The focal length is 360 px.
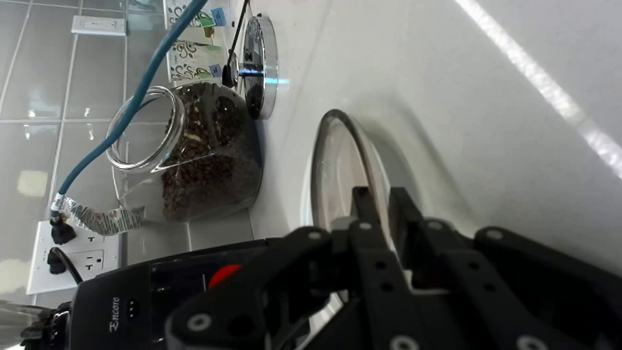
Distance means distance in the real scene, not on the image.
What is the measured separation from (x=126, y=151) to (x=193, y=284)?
43.3cm

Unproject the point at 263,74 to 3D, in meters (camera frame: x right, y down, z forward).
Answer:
(-0.062, -0.125, 0.435)

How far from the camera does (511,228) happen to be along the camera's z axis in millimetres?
142

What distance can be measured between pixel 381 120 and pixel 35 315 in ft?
1.23

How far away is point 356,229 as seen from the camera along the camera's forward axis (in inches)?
4.94

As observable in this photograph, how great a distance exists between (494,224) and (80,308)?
1.169 feet

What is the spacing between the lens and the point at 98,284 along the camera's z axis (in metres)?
0.34

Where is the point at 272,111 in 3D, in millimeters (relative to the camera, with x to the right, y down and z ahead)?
(-53, -84, 454)

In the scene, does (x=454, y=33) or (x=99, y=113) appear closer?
(x=454, y=33)

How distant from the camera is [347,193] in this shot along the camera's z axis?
0.822ft

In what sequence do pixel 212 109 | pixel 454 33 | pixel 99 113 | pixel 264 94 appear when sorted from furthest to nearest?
pixel 99 113 → pixel 212 109 → pixel 264 94 → pixel 454 33

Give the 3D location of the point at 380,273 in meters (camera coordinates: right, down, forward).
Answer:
(0.018, 0.026, 0.094)

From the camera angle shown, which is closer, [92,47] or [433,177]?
[433,177]

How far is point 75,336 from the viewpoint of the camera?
0.31 meters

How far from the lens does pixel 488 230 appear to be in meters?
0.12

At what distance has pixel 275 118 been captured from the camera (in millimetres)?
447

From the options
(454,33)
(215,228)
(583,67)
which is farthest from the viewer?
(215,228)

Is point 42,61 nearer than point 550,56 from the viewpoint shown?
No

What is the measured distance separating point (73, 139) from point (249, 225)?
375 millimetres

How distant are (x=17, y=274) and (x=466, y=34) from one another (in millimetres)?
631

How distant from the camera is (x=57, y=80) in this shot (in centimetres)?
75.4

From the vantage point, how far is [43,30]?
839 mm
